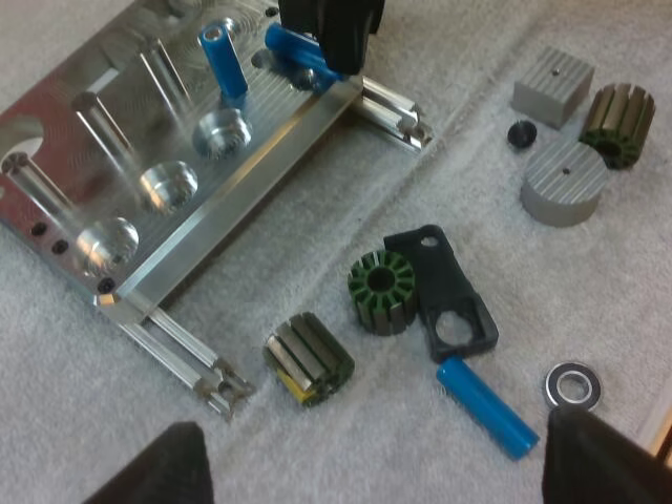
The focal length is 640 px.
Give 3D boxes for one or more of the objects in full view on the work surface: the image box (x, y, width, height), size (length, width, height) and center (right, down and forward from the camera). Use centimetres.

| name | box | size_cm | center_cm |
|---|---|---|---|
| gray round block | [521, 138, 87, 89] | [5.1, 4.6, 2.9] | [14.8, -4.2, 41.7] |
| gray square block | [511, 47, 83, 82] | [4.4, 4.1, 2.9] | [15.5, -11.3, 45.5] |
| small black cap | [507, 121, 30, 28] | [1.8, 1.5, 1.6] | [12.9, -7.9, 44.8] |

